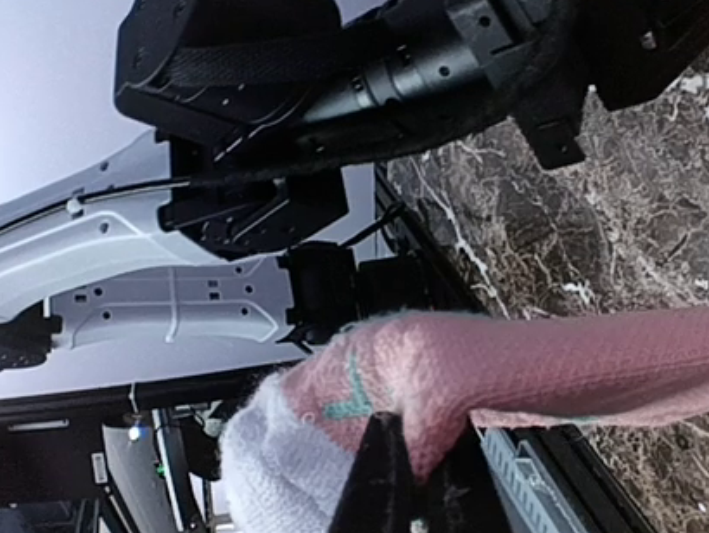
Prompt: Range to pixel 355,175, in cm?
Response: 72.5 cm

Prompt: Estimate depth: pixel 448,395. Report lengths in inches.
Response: 2.9 in

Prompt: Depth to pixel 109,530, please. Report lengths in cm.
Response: 490.2 cm

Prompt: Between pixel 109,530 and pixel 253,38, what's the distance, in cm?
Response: 583.6 cm

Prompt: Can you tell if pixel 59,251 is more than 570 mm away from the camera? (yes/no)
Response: no

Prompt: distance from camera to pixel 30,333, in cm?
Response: 36.9 cm

